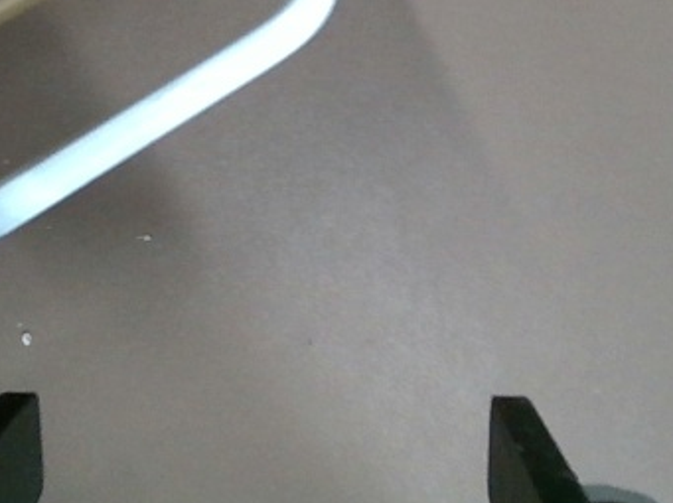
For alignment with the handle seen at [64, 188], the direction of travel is left.
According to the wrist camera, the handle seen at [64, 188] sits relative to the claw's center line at 1.7 inches up.
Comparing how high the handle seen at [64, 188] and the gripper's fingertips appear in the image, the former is higher.
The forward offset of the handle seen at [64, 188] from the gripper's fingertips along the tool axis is 4.4 inches.
